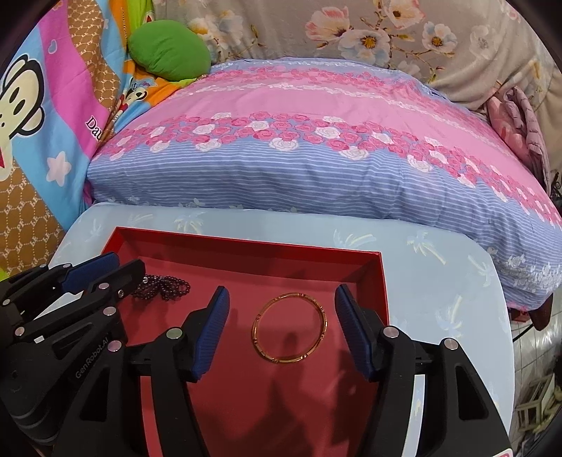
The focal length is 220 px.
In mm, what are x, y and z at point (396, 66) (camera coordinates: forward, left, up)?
(623, -493, 731)

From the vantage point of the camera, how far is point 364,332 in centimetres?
7.6

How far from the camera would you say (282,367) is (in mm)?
143

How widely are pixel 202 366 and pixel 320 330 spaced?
0.113 meters

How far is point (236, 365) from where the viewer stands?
5.68 inches

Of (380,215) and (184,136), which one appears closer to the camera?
(380,215)

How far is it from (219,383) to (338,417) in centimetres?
9.4

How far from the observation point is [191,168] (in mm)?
261

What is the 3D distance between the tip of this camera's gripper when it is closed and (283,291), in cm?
5.3

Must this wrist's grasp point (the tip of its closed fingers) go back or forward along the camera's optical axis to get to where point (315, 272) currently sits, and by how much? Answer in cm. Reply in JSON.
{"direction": "forward", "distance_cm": 4.7}

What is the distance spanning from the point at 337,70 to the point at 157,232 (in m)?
0.804

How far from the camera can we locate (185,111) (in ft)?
1.198

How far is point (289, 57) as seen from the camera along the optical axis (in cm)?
69.6

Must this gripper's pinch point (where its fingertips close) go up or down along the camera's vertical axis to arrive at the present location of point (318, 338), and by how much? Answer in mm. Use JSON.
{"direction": "down", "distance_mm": 43}

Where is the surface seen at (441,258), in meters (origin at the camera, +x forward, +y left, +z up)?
(0.195, -0.178, -0.024)

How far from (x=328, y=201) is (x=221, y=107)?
0.971 feet

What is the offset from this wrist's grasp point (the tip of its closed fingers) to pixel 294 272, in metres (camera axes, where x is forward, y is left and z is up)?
(0.051, -0.010, 0.006)

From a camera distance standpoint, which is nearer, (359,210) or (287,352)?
(287,352)

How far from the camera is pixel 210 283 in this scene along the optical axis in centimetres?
18.7

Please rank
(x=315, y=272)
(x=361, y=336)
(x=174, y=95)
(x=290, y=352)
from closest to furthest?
1. (x=361, y=336)
2. (x=290, y=352)
3. (x=315, y=272)
4. (x=174, y=95)

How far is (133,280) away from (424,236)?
0.283 m

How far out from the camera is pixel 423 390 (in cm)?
11.7

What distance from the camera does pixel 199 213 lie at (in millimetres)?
244

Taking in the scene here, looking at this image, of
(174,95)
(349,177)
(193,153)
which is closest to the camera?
(349,177)

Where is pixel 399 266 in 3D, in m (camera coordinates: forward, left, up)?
(0.192, -0.117, -0.030)

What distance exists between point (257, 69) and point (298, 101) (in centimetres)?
40.2

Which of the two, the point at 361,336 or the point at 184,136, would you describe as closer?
the point at 361,336
